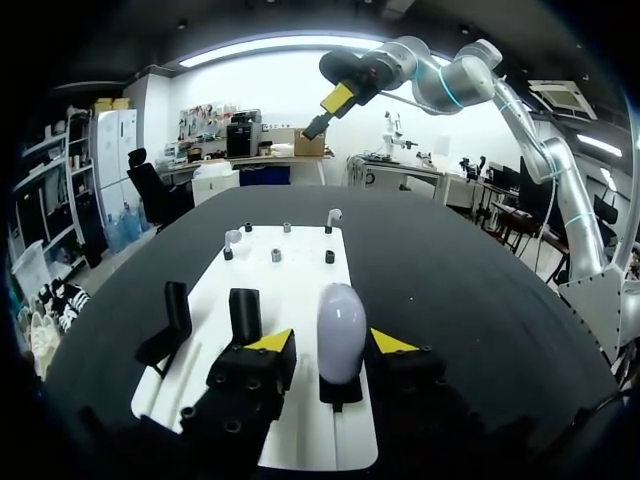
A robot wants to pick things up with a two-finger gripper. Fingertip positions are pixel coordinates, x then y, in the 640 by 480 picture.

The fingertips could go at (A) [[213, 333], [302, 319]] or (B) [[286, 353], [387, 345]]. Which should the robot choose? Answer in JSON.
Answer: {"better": "B", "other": "misses"}

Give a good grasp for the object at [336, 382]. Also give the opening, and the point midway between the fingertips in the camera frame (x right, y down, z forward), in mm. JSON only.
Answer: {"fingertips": [[296, 349], [379, 349]], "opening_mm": 45, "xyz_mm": [2, 52, 102]}

